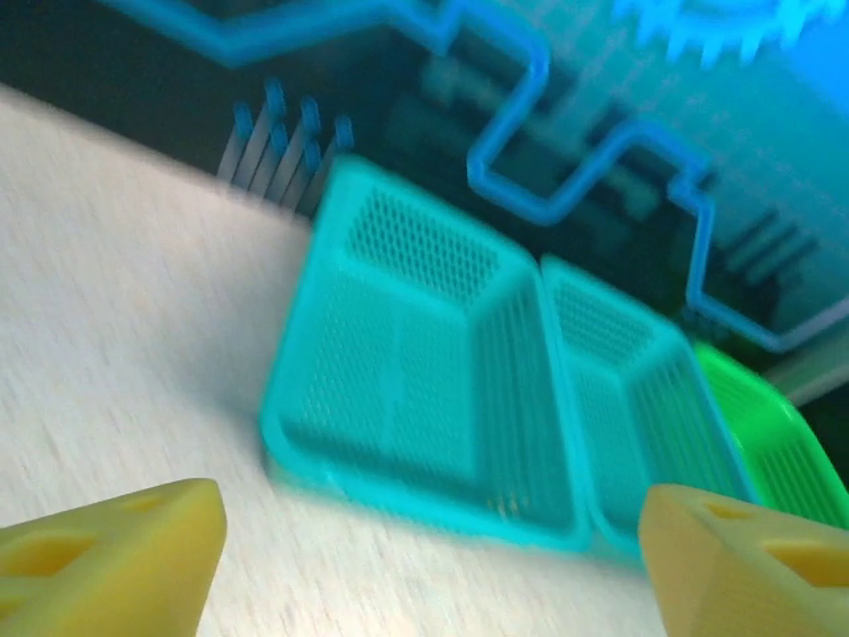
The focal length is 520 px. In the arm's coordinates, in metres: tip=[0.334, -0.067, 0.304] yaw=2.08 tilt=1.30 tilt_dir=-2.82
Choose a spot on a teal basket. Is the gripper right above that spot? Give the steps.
Teal basket: at (417, 401)
Where the gripper would land: below the picture
Offset right in the picture ≈ 0.171 m
Offset up in the picture ≈ 0.259 m
Picture right, in the arm's axes = (cos(yaw), sin(yaw)) = (cos(2.08), sin(2.08)) = (-0.487, 0.873)
Picture up, in the arm's axes = (-sin(yaw), cos(yaw)) = (-0.873, -0.487)
Move = offset right · picture right + offset up · picture up = 0.171 · (-0.487, 0.873) + 0.259 · (-0.873, -0.487) = (-0.309, 0.023) m
Target = tip + move = (0.334, -0.067) + (-0.309, 0.023) = (0.025, -0.044) m
Distance to move = √((-0.309)² + 0.023²) = 0.310 m
Lined up (within 0.02 m)? 0.310 ≥ 0.02, so no
